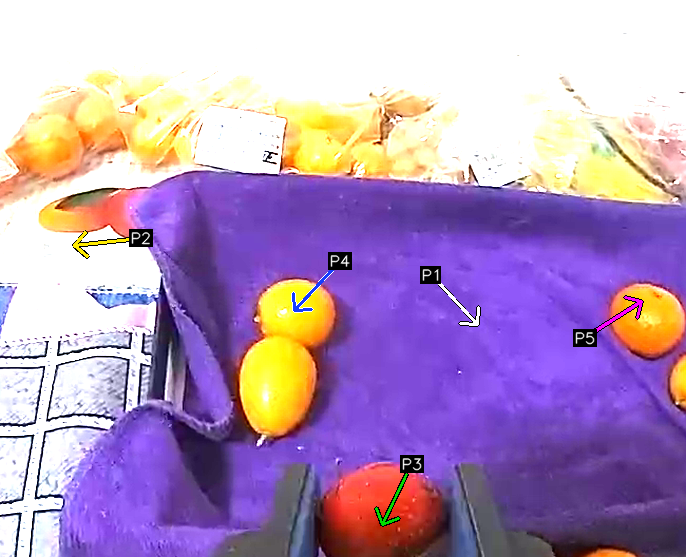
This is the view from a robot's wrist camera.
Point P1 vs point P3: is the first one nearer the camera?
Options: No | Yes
No
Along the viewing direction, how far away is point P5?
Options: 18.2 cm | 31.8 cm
31.8 cm
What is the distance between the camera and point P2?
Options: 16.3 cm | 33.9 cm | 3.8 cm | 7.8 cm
33.9 cm
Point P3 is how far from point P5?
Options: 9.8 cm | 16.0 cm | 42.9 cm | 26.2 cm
26.2 cm
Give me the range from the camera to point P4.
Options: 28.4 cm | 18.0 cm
28.4 cm
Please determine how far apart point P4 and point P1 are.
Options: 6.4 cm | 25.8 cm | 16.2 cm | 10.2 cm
10.2 cm
